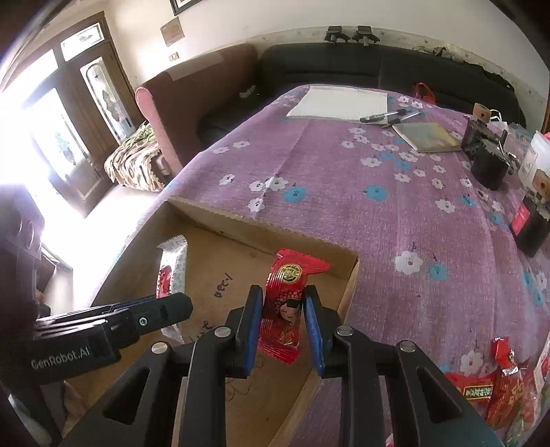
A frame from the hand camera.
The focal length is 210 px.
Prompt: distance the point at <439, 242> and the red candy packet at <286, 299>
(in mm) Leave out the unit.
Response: 156

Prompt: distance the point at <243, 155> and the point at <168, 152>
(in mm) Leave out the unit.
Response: 1116

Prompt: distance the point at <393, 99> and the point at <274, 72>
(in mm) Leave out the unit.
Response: 1152

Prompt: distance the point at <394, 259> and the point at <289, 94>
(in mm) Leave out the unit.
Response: 462

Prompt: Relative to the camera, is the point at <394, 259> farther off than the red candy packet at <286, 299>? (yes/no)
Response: Yes.

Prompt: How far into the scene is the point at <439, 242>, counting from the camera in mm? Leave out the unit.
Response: 159

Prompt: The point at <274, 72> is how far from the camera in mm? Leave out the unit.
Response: 1121

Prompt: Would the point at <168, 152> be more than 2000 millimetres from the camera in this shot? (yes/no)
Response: No.

